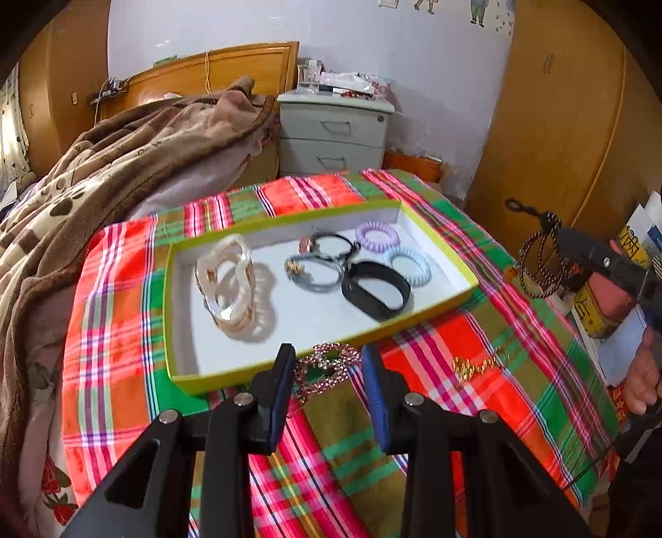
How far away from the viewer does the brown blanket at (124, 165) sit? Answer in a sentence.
From the look of it, the brown blanket at (124, 165) is 14.4 inches from the camera.

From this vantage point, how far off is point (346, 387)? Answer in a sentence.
In camera coordinates, point (346, 387) has a depth of 7.1 inches.

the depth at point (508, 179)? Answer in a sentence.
From the lens, point (508, 179) is about 34.1 inches away.

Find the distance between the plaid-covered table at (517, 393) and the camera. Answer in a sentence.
The plaid-covered table at (517, 393) lies at roughly 6.9 inches from the camera.

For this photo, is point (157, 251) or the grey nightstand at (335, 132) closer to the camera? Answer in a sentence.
Of point (157, 251) and the grey nightstand at (335, 132), the shallower in depth is point (157, 251).

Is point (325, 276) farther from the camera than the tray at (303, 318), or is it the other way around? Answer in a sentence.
Ranking point (325, 276) and the tray at (303, 318) by depth, the farther comes out as point (325, 276).

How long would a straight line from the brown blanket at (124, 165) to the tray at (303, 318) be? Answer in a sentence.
Measured in 3D, the distance from the brown blanket at (124, 165) to the tray at (303, 318) is 20.5 inches.

